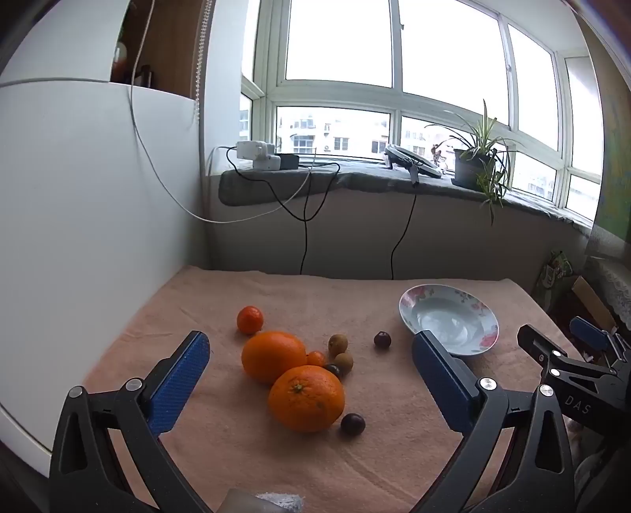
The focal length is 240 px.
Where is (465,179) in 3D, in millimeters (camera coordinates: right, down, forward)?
(464, -247, 589)

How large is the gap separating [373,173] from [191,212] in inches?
18.02

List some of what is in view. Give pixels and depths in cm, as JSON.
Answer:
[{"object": "fruit", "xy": [382, 340], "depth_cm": 31.6}]

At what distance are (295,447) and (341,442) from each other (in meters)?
0.046

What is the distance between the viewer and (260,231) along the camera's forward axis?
60.1 cm

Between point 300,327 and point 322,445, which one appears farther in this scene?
point 300,327

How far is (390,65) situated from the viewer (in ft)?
3.200

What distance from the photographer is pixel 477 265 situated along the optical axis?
0.628 m

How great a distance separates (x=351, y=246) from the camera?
60.4cm

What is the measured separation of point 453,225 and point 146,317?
738 mm

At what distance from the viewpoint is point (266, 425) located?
0.208 m

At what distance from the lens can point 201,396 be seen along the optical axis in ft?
0.757

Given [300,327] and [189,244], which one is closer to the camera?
[300,327]

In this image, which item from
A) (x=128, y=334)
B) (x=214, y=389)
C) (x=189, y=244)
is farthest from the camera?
(x=189, y=244)

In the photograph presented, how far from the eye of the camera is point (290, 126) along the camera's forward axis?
47.21 inches

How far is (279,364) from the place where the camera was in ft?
0.806

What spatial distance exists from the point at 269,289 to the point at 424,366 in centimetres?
37.5

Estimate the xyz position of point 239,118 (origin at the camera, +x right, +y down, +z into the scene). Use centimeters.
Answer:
(-25.4, -50.7, 72.6)
